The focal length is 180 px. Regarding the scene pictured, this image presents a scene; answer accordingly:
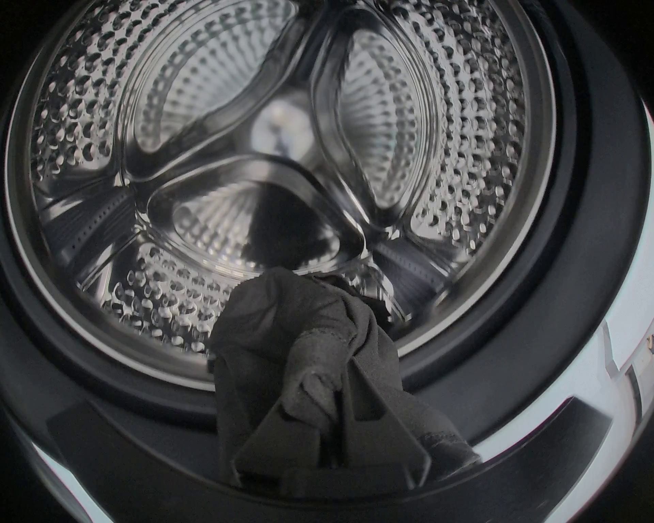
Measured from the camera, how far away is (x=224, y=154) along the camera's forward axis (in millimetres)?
179

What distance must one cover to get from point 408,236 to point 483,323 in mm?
229

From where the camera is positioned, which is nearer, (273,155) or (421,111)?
(273,155)

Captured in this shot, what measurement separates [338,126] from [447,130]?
0.18 metres

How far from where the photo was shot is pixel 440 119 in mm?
208

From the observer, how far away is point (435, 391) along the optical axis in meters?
0.08

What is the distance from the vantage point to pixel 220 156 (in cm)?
18.0

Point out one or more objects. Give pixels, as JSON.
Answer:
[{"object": "black garment", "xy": [293, 321]}]

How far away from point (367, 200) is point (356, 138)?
99 mm

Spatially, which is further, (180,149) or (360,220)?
(360,220)

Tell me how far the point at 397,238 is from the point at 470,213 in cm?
12.8

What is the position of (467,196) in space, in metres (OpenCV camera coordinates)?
(0.201, -0.093, 0.203)

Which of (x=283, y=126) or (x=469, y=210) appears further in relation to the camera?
(x=469, y=210)

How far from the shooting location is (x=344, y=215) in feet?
0.92

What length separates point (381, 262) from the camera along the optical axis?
11.17 inches

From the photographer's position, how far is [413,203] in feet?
0.98

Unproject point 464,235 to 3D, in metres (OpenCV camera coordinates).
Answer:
(0.191, -0.037, 0.208)

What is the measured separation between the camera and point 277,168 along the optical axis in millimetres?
207
